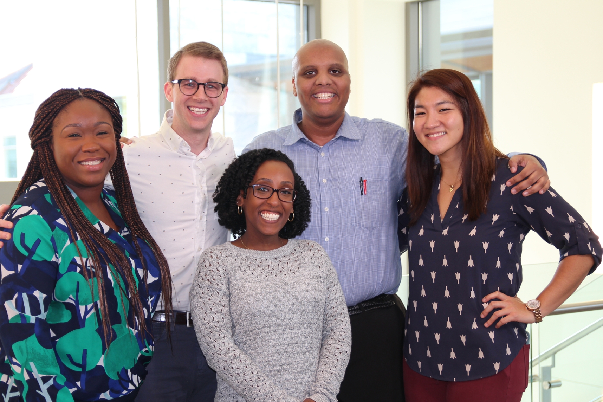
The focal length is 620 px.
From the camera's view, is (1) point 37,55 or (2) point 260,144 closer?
(2) point 260,144

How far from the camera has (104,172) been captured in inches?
63.2

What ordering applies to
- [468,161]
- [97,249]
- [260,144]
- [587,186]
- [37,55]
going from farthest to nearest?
[37,55] > [587,186] > [260,144] > [468,161] > [97,249]

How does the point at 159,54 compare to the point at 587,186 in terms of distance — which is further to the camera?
the point at 159,54

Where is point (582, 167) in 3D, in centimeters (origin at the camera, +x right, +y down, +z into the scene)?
(196, -23, 435)

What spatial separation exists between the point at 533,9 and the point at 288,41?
247 cm

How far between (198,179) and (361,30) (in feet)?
13.6

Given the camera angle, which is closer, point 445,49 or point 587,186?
point 587,186

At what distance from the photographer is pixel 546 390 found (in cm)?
275

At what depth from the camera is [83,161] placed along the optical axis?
5.09ft

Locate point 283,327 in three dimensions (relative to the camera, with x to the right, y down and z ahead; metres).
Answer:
(-0.05, 0.36, 1.75)

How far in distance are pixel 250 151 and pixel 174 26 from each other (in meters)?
4.10

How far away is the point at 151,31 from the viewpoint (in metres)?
5.67

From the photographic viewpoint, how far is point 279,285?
178cm

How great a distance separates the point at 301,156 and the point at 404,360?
2.67 feet

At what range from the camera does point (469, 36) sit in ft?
18.6

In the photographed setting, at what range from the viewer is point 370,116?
19.6ft

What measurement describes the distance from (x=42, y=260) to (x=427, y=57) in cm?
529

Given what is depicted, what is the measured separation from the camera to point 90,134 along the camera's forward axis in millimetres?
1578

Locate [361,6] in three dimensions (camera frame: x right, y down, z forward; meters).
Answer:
(0.56, -1.82, 5.86)

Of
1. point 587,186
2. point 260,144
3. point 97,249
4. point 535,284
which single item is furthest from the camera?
point 587,186

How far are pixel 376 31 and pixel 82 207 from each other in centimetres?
484

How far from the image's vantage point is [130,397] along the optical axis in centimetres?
158
